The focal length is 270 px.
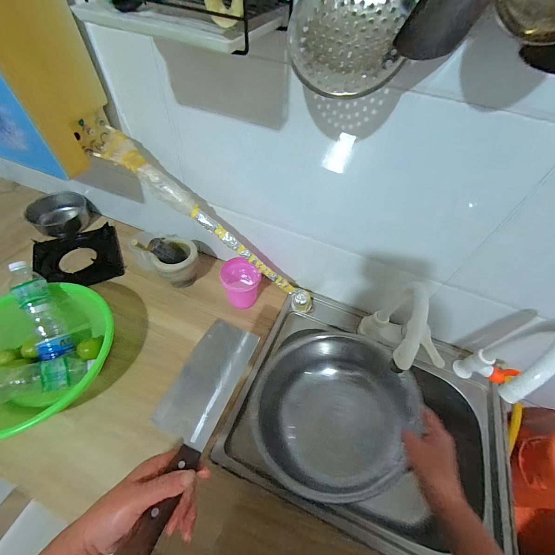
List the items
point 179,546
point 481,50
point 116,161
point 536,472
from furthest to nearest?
point 536,472, point 116,161, point 179,546, point 481,50

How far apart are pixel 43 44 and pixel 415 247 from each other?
2.370 ft

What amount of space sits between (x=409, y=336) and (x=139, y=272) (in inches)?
26.11

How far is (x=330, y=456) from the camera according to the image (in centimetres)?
50.5

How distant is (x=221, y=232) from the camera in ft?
1.89

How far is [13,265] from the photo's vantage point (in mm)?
534

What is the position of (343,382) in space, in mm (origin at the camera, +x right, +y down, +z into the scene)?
(130, 206, 539)

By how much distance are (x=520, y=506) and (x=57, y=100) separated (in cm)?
120.5

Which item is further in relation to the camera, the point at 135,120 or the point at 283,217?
the point at 283,217

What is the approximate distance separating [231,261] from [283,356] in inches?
10.32

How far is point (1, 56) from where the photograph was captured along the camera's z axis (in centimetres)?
37.0

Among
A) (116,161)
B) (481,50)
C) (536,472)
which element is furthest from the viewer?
(536,472)

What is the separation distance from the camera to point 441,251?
0.52 m

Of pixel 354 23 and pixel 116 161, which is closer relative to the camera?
pixel 354 23

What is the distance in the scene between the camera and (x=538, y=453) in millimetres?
603

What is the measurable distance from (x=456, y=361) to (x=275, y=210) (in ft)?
1.81

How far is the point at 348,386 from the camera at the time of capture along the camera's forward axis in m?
0.53

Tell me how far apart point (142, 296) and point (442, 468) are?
67.7 centimetres

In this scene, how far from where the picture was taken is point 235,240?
1.926ft

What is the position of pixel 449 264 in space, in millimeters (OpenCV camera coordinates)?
(319, -24, 510)

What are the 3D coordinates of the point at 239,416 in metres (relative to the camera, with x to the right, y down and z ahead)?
(-0.077, 0.277, 0.547)

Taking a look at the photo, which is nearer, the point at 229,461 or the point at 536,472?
the point at 229,461

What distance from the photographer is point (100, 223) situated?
0.81 meters
